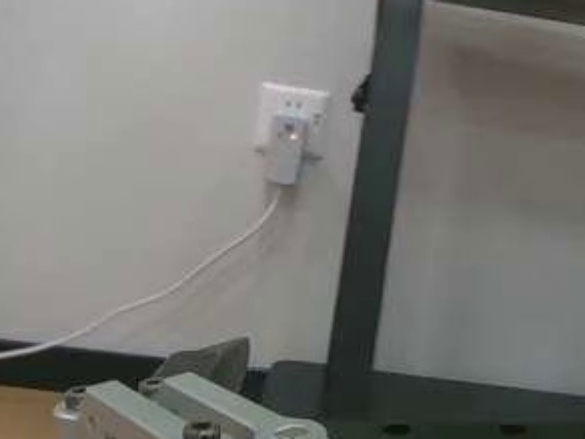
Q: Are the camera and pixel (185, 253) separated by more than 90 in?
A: No
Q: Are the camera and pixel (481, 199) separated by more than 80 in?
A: No
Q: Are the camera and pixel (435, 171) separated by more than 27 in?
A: Yes
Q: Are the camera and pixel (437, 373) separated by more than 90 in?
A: No
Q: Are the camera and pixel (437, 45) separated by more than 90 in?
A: No
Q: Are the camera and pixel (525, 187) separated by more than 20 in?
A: Yes
